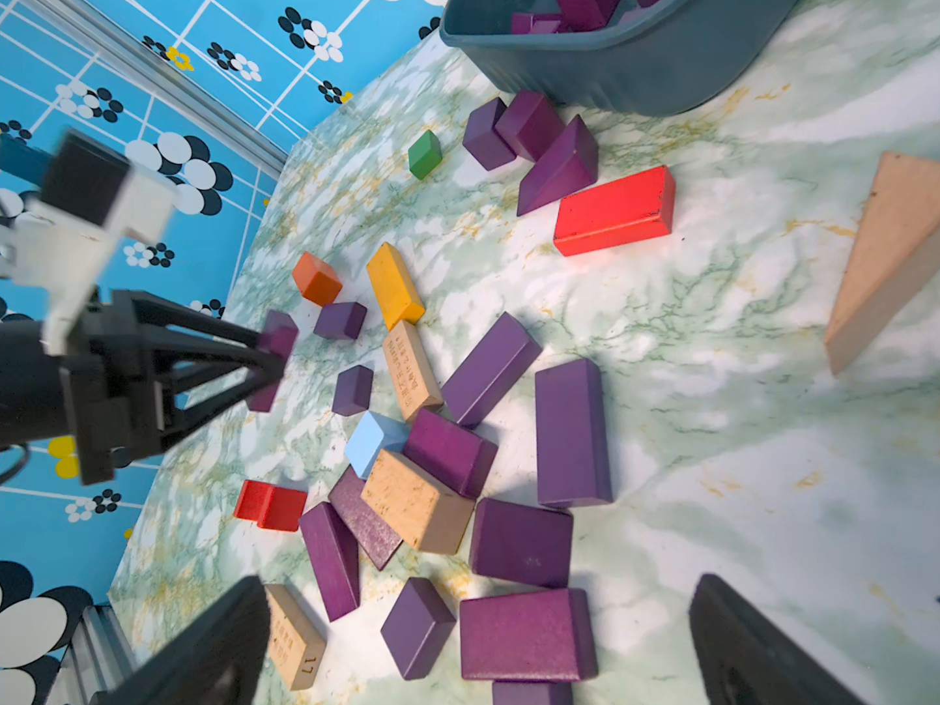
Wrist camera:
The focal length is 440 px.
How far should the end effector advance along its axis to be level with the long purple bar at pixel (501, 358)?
14.8 cm

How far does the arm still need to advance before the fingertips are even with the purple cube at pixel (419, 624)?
6.9 cm

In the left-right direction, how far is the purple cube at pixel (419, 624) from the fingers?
Left: 2.4 cm

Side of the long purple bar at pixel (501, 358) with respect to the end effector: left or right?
Right

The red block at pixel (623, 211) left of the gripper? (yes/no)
No

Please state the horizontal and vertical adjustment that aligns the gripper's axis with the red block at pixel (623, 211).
Right: 7.6 cm, then up: 4.9 cm

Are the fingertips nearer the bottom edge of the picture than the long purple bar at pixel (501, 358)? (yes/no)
Yes

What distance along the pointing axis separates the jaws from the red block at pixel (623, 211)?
16.3 cm

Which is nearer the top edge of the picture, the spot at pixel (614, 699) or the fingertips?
The fingertips

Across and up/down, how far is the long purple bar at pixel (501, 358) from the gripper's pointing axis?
Right: 1.7 cm, then down: 2.1 cm

